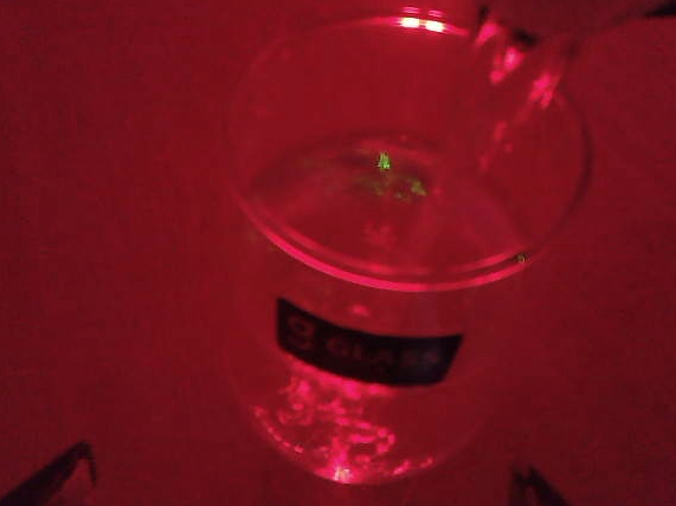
In this picture, how far from the camera is the spot at (175, 201)? Reply in plain English.
Measured from the camera, the spot at (175, 201) is 358 millimetres away.

How far off is the spot at (29, 358) from whoever took this picture? Reply in plain English.
The z-distance from the camera to the spot at (29, 358) is 300 millimetres.

does the camera sit more than 200 millimetres from the spot at (15, 112)
yes

Which is closer to where the photo was taken from, the spot at (169, 276) or the spot at (243, 434)? Reply in plain English.
Of the spot at (169, 276) and the spot at (243, 434), nearest the camera position is the spot at (243, 434).

